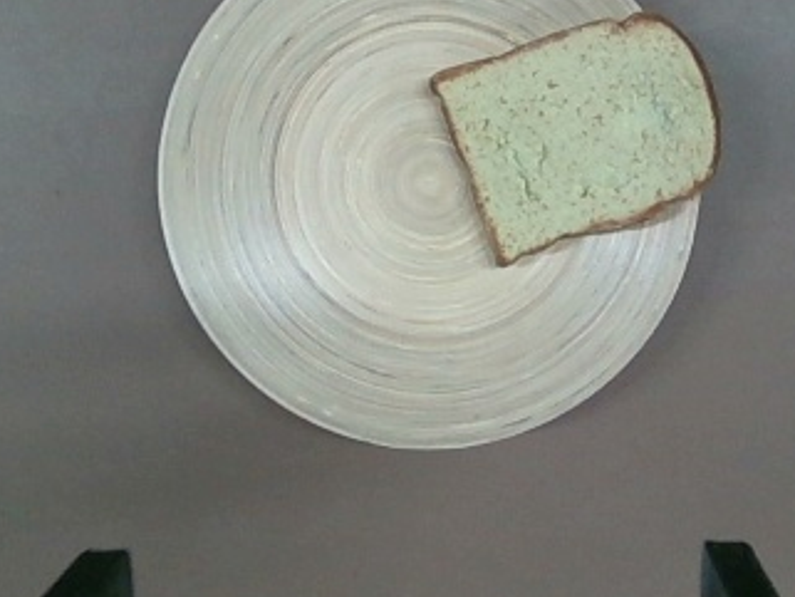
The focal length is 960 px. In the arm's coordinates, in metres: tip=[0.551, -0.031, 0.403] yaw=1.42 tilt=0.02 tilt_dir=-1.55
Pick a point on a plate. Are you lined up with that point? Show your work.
Plate: at (335, 266)
Going straight down, the gripper lands at: (482, 244)
Offset right in the picture ~ -0.086 m
Offset up in the picture ~ -0.010 m
Picture right, in the arm's axes = (cos(yaw), sin(yaw)) = (cos(1.42), sin(1.42)) = (0.150, 0.989)
Picture up, in the arm's axes = (-sin(yaw), cos(yaw)) = (-0.989, 0.150)
Move = offset right * picture right + offset up * picture up = -0.086 * (0.150, 0.989) + (-0.010) * (-0.989, 0.150) = (-0.003, -0.087) m
Target = tip + move = (0.551, -0.031) + (-0.003, -0.087) = (0.548, -0.118) m
Distance to move = sqrt((-0.003)**2 + (-0.087)**2) = 0.087 m
Lined up (within 0.02 m)? 0.087 >= 0.02, so no
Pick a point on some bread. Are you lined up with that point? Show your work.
Bread: at (583, 130)
Going straight down, the gripper lands at: (482, 244)
Offset right in the picture ~ 0.057 m
Offset up in the picture ~ 0.067 m
Picture right, in the arm's axes = (cos(yaw), sin(yaw)) = (cos(1.42), sin(1.42)) = (0.150, 0.989)
Picture up, in the arm's axes = (-sin(yaw), cos(yaw)) = (-0.989, 0.150)
Move = offset right * picture right + offset up * picture up = 0.057 * (0.150, 0.989) + 0.067 * (-0.989, 0.150) = (-0.058, 0.066) m
Target = tip + move = (0.551, -0.031) + (-0.058, 0.066) = (0.493, 0.035) m
Distance to move = sqrt((-0.058)**2 + 0.066**2) = 0.088 m
Lined up (within 0.02 m)? 0.088 >= 0.02, so no
